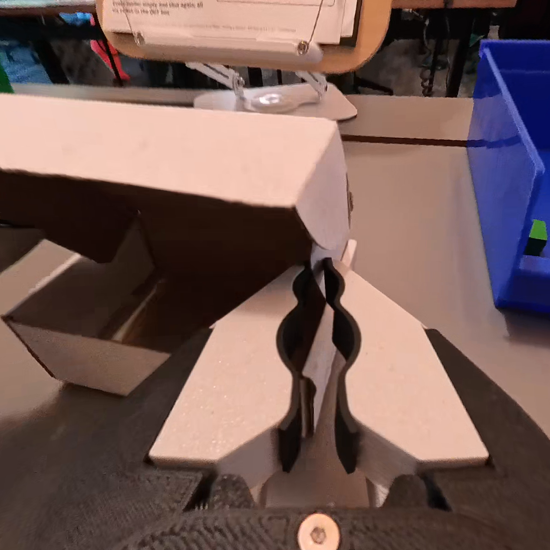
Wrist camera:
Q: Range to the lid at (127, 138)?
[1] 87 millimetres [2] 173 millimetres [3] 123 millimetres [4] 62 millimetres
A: [3]
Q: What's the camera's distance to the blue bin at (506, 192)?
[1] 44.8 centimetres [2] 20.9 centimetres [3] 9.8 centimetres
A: [2]
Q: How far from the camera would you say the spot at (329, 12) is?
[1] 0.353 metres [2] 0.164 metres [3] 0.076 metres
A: [1]
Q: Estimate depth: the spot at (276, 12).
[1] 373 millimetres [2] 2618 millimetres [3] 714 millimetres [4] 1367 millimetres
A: [1]
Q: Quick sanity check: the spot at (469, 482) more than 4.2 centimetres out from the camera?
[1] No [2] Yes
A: [2]
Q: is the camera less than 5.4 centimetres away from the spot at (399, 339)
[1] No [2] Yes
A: [1]
